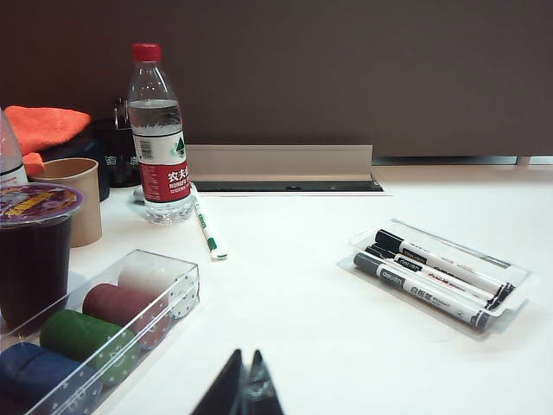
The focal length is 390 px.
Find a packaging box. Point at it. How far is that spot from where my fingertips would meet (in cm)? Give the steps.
Where the fingertips would meet: at (245, 365), depth ≈ 9.5 cm
Packaging box: at (518, 278), depth ≈ 37.9 cm
Forward = object depth − fingertip depth = 37.9 − 9.5 = 28.4 cm
Right of the fingertips ≈ 23.4 cm
Down from the fingertips ≈ 3.0 cm
Straight-line distance = √(forward² + right² + down²) = √(28.4² + 23.4² + 3.0²) = 36.9 cm
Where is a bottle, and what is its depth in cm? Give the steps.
Pixel: (160, 139)
Edge pixels: (141, 43), (174, 222)
Size in the image = √((174 − 141)² + (222 − 43)²) = 182 px
Physical size ≈ 22.4 cm
Depth = focal length × physical size / size in the image = 390 × 22.4 / 182 = 48.0 cm
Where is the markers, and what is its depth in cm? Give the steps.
Pixel: (432, 275)
Edge pixels: (372, 245), (496, 305)
Size in the image = √((496 − 372)² + (305 − 245)²) = 138 px
Physical size ≈ 13.4 cm
Depth = focal length × physical size / size in the image = 390 × 13.4 / 138 = 37.9 cm
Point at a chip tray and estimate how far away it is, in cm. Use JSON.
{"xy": [104, 332], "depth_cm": 29.2}
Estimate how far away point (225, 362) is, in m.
0.313
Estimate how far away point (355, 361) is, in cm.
31.6
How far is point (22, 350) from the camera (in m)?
0.275
